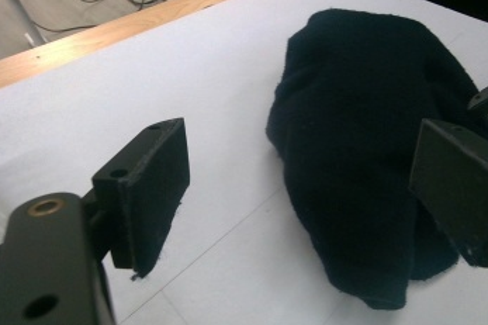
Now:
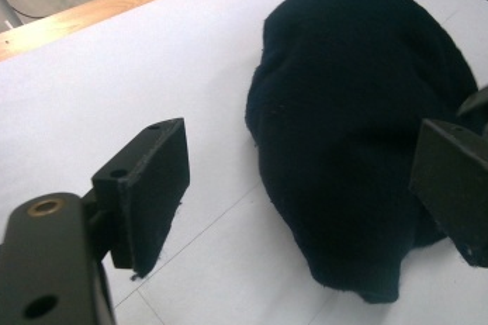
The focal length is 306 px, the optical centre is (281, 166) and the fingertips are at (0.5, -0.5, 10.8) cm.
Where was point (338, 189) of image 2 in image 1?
[352, 199]
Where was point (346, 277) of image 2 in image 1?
[357, 282]
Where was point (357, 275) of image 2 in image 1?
[368, 280]
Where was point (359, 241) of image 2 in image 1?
[371, 248]
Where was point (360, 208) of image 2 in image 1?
[373, 218]
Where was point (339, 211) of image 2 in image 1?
[353, 220]
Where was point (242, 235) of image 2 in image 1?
[259, 242]
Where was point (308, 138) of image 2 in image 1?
[327, 152]
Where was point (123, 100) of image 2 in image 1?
[146, 113]
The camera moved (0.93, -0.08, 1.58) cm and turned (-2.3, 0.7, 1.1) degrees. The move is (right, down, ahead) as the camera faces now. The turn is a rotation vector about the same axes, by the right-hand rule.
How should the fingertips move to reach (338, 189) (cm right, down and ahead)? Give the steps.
Match in image 1: (352, 199)
Lens distortion: small, but the point shifts too little to triangulate reliably
Estimated depth ≈ 16.3 cm
Right of the camera = (x − centre x) × depth / focal length = (338 − 281) × 16.3 / 306 = 3.0 cm
Down from the camera = (y − centre y) × depth / focal length = (189 − 166) × 16.3 / 306 = 1.2 cm
Offset = (right, down, depth) − fingertips = (3.0, 1.2, 16.3) − (0.5, -0.5, 10.8) = (2.5, 1.7, 5.5) cm
If I closed now, would that point be between the fingertips? no
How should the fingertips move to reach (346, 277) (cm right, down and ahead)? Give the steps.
Match in image 1: (357, 282)
Lens distortion: small
With the camera's turn undone = (357, 282) rotated by (2.3, -0.7, -1.1) degrees = (354, 266)
Disparity in y = 266 − 277 = -11 px
Pixels from centre = 266 − 166 = 100 px
Depth = (focal length × move down − pixels from centre × move ahead) / disparity = (306 × (-0.08) − 100 × 1.58) / (-11) = (-24.48 − 158) / (-11) = -182.48 / (-11) = 16.6 cm
Right of the camera = (x − centre x) × depth / focal length = (346 − 281) × 16.6 / 306 = 3.5 cm
Down from the camera = (y − centre y) × depth / focal length = (277 − 166) × 16.6 / 306 = 6.0 cm
Offset = (right, down, depth) − fingertips = (3.5, 6.0, 16.6) − (0.5, -0.5, 10.8) = (3.0, 6.5, 5.8) cm
If I closed now, would that point be between the fingertips? no
